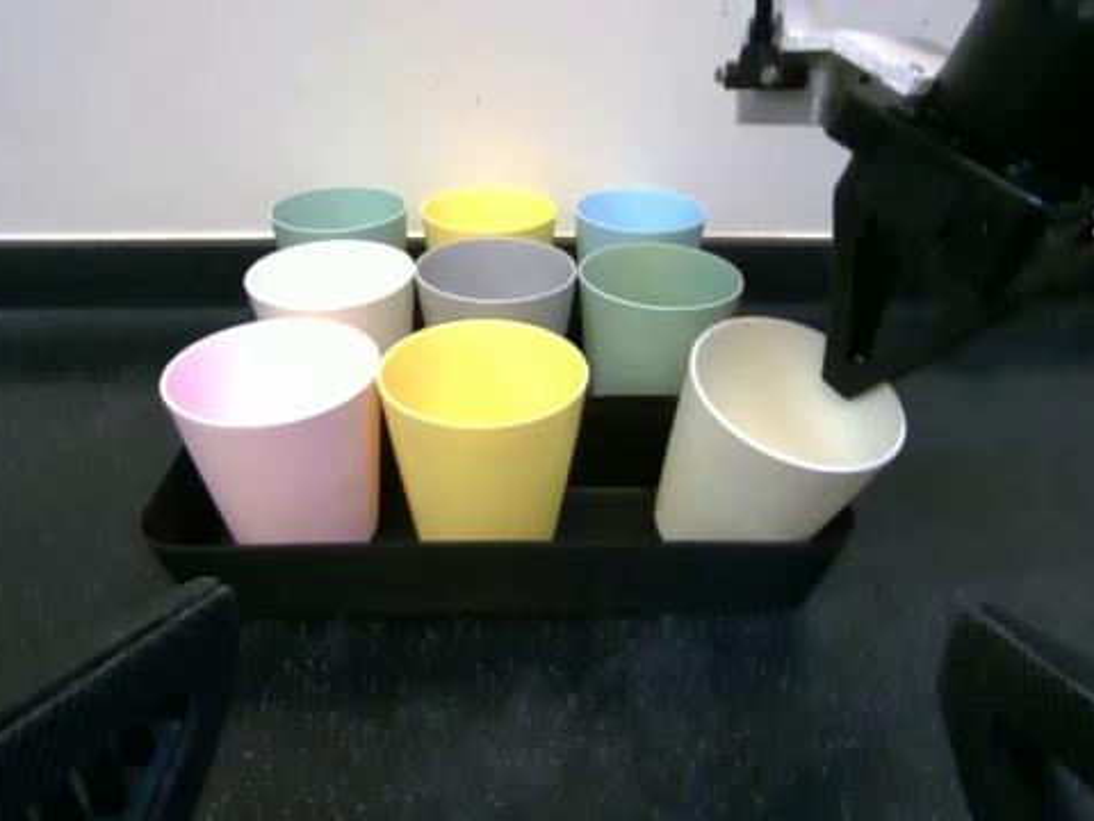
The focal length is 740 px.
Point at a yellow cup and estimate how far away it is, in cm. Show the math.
Pixel: (484, 377)
Opposite edges: (483, 320), (483, 539)
Size in the image = 539 - 320 = 219 px
Actual size ≈ 8.6 cm
Distance from the camera = focal length × actual size / size in the image = 740 × 8.6 / 219 = 29.1 cm
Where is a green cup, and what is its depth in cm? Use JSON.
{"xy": [662, 288], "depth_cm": 36.8}
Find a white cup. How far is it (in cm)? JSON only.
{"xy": [757, 386], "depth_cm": 28.7}
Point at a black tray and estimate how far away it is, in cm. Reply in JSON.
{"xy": [605, 571], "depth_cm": 27.1}
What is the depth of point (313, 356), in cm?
29.4
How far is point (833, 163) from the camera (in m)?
0.470
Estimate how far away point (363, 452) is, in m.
0.267
